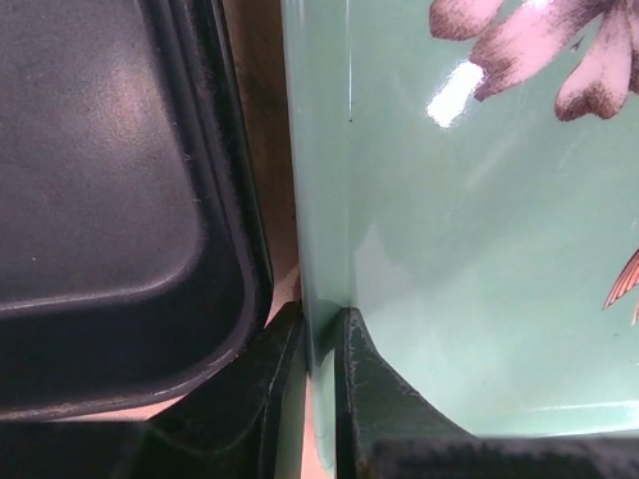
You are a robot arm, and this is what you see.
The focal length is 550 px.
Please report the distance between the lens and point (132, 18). Its depth is about 9.9 centimeters.
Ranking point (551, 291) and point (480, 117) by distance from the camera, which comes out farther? My answer is point (551, 291).
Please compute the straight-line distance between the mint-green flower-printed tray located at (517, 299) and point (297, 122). About 8.3 centimeters apart.
